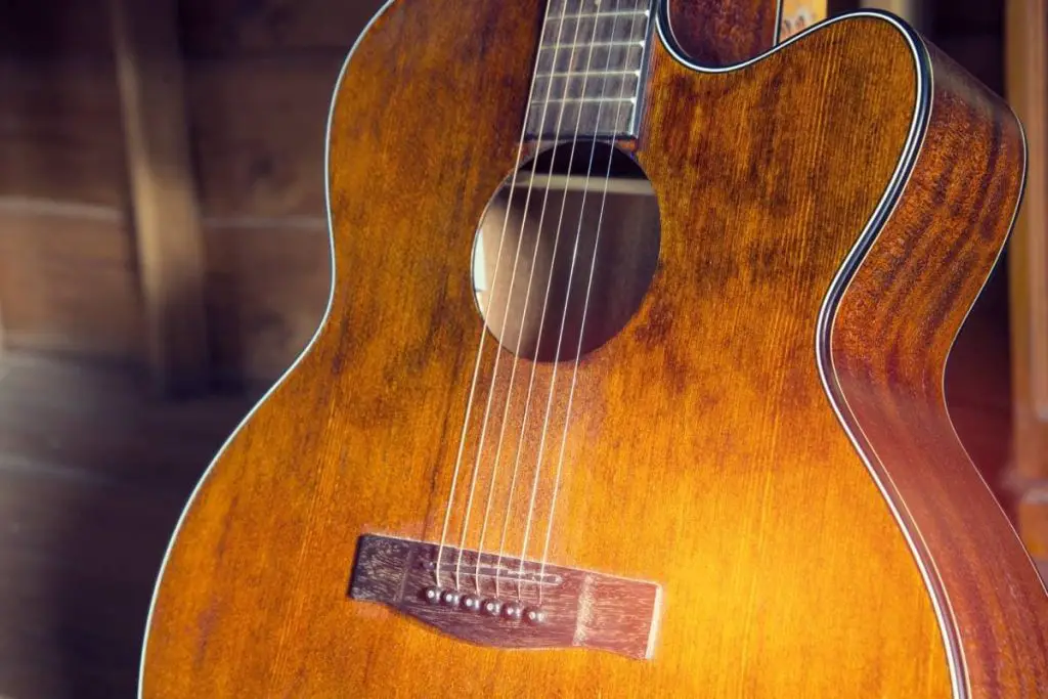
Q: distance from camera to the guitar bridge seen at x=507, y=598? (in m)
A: 0.640 m
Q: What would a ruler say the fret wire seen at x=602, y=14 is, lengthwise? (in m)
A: 0.047 m
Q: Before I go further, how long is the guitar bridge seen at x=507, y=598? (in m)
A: 0.134 m
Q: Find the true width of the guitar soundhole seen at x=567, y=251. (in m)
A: 0.092 m
